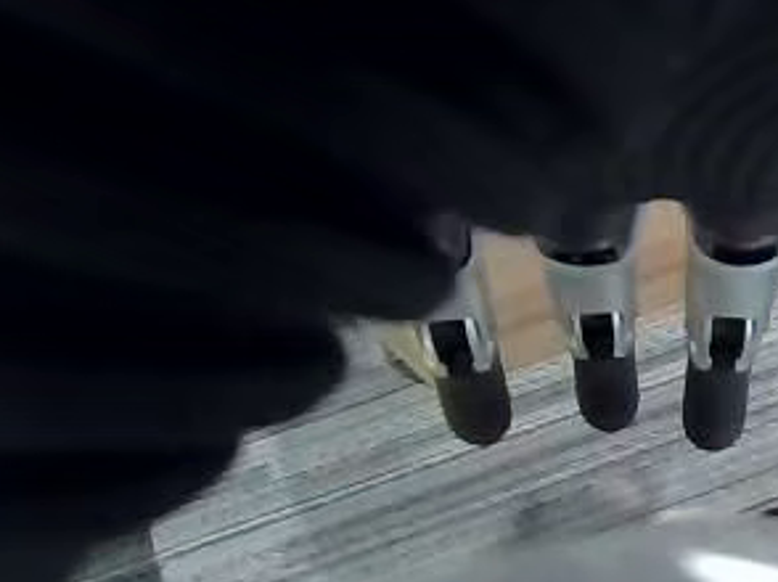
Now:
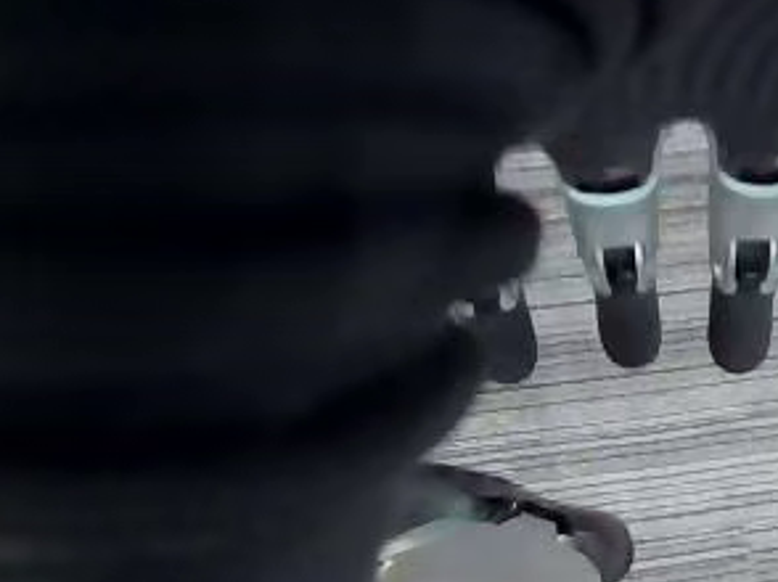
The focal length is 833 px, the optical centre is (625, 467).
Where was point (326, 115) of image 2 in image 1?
on the gripper
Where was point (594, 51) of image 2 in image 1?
on the gripper
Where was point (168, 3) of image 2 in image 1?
on the gripper
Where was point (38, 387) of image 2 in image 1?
on the gripper
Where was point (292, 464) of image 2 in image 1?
on the gripper
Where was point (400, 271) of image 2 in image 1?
on the gripper
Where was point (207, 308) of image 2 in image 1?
on the gripper
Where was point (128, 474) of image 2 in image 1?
on the gripper
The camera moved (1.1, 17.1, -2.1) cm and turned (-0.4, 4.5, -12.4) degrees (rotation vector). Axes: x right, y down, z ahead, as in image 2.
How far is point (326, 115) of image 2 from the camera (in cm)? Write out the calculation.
In image 1: it moves with the camera, so can't triangulate
Depth ≈ 5.6 cm
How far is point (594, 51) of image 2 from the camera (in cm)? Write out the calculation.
In image 1: it moves with the camera, so can't triangulate
Depth ≈ 7.2 cm
